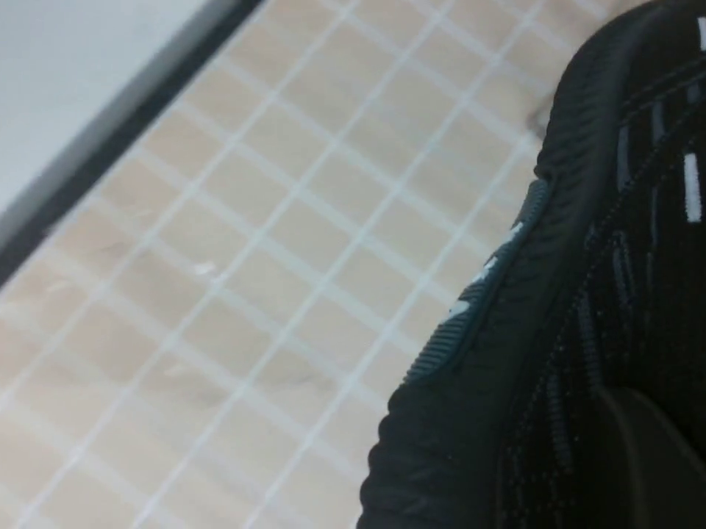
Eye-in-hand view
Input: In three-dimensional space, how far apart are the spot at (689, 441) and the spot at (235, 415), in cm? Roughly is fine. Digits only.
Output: 32
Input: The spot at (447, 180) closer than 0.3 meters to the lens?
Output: no
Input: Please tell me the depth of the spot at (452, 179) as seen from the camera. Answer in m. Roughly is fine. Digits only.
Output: 0.42
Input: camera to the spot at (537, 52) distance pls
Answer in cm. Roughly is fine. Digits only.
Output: 45
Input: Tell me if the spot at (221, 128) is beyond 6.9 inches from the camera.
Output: yes
